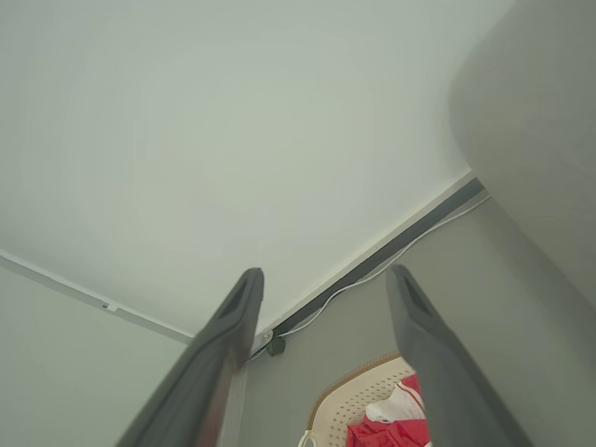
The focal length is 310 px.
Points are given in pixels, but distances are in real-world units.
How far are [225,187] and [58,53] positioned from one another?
37.0 cm

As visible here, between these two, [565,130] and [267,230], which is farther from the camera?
[267,230]

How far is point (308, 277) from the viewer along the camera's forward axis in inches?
35.85

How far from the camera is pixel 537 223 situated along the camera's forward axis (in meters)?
0.33

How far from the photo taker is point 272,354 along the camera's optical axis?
3.225ft

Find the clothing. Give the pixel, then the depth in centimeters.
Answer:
(390, 425), 45.2 centimeters

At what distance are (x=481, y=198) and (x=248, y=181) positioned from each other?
560 mm

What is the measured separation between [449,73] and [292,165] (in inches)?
14.25

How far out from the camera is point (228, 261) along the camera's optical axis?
864mm

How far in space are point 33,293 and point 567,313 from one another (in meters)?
1.17

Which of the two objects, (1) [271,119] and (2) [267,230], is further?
(2) [267,230]

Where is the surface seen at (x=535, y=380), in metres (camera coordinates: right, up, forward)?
(0.364, -0.241, 0.421)

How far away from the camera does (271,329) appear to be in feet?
3.32

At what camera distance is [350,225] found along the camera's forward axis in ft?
2.63

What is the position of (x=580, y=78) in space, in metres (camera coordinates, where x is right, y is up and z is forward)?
(0.233, 0.121, 0.238)

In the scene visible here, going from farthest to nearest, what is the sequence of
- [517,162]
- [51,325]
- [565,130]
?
[51,325]
[517,162]
[565,130]

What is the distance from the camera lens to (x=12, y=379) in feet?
2.15

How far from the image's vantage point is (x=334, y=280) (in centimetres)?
90.1

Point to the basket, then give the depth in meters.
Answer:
[352, 388], 0.523 meters
